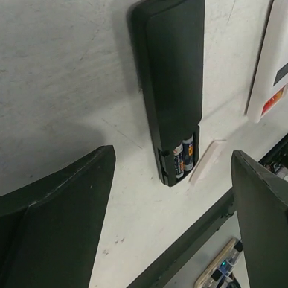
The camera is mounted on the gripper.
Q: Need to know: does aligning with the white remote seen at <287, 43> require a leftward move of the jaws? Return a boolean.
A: False
